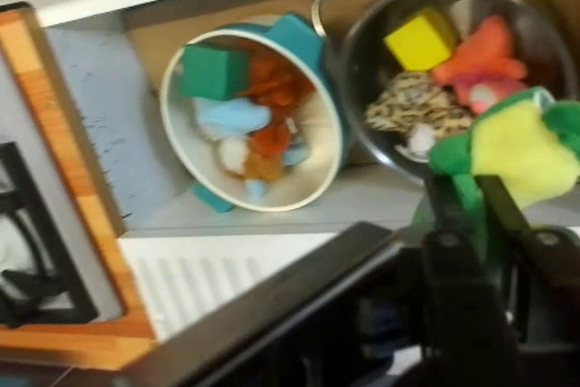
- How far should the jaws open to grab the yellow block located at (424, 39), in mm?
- Approximately 37mm.
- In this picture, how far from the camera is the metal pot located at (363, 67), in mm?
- Approximately 346mm.
